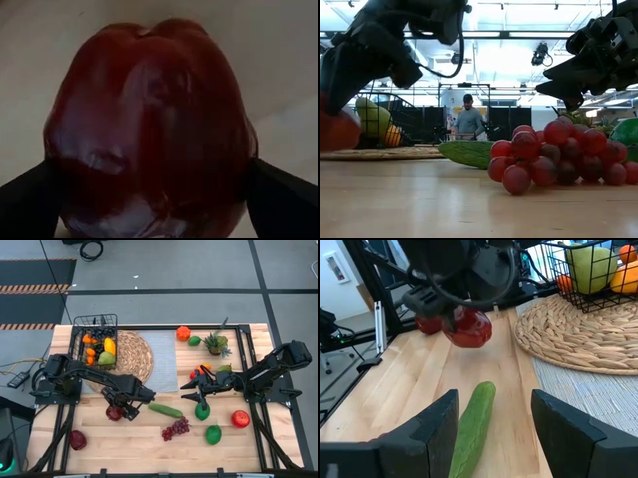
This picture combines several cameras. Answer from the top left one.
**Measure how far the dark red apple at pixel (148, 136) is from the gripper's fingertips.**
28 millimetres.

